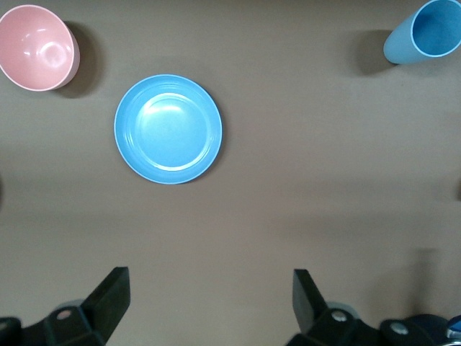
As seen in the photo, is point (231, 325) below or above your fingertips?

Below.

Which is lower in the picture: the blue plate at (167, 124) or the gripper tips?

The gripper tips.

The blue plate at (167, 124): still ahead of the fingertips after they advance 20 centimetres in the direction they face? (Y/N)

Y.

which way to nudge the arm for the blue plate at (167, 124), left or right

left

